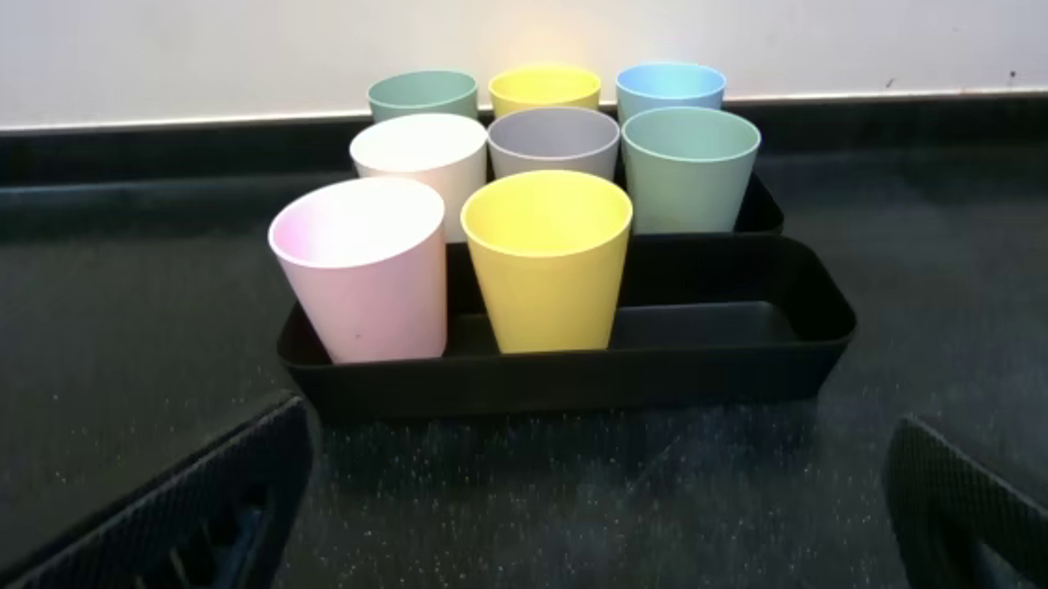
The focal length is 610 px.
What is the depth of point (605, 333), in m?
0.289
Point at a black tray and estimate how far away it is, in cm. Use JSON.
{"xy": [734, 316], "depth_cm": 34.5}
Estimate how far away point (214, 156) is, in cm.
49.2
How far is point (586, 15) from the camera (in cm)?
45.7
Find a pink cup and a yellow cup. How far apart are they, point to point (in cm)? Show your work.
Pink cup: pixel (356, 236), depth: about 28.9 cm
Yellow cup: pixel (547, 217), depth: about 30.0 cm
Difference across the image: about 9.1 cm
Depth difference = 30.0 - 28.9 = 1.1 cm
Distance = sqrt(difference across the image^2 + depth difference^2) = sqrt(9.1^2 + 1.1^2) = 9.2 cm
